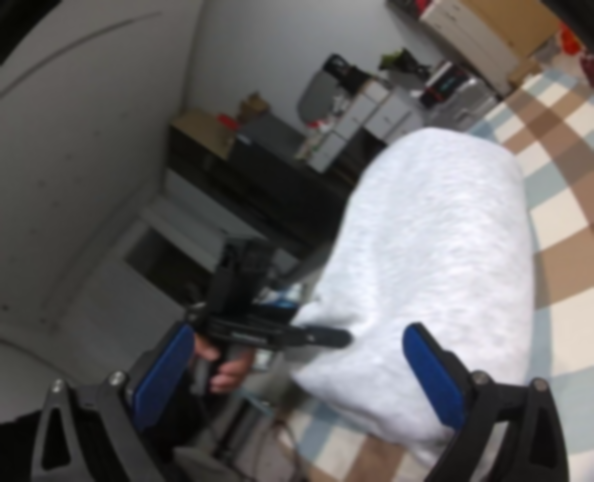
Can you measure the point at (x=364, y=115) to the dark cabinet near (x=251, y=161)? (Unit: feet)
3.6 ft

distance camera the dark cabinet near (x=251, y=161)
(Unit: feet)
7.1 ft

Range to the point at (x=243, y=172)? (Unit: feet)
7.6 ft

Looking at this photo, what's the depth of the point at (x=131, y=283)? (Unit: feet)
8.9 ft

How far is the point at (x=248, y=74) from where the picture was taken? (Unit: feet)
6.5 ft

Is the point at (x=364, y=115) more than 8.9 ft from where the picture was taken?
No

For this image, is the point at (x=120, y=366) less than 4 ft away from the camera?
No

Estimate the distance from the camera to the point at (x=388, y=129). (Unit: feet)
4.8 ft

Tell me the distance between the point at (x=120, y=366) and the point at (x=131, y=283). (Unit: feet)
3.6 ft

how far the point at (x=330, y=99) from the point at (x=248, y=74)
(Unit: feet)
2.8 ft

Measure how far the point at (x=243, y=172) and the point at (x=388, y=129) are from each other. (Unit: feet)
4.6 ft

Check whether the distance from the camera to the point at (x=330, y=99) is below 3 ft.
No

